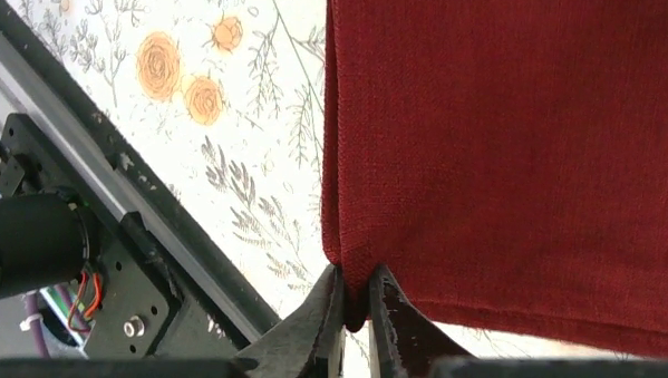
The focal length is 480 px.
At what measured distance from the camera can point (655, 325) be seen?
0.572 feet

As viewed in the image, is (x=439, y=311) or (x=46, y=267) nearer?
(x=439, y=311)

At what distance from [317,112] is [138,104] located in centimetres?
13.1

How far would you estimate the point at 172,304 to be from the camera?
30.3cm

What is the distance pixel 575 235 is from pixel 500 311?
0.044 metres

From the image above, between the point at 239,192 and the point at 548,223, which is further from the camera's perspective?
the point at 239,192

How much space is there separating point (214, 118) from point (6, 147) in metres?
0.203

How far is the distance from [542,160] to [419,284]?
7.0 cm

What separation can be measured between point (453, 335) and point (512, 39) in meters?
0.128

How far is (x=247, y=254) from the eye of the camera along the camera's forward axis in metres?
0.274

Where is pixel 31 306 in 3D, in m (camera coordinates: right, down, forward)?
(-0.242, 0.094, 0.392)

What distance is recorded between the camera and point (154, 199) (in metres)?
0.316

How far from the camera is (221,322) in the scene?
0.292 meters

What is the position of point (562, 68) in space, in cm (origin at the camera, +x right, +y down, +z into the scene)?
(8.6, -4.5, 17.8)

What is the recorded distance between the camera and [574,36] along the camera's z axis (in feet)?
0.573

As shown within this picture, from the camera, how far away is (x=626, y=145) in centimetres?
17.4

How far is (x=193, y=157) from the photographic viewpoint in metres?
0.288

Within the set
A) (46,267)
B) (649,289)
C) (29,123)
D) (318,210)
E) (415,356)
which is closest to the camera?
(415,356)

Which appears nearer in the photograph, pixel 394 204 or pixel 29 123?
pixel 394 204

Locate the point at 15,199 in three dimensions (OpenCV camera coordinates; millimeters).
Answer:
(-201, 7, 314)

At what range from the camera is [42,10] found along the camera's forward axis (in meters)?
0.346

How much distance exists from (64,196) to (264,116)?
16.6 cm

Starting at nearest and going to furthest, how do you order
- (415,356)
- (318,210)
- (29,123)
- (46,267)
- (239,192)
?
(415,356) → (318,210) → (239,192) → (46,267) → (29,123)
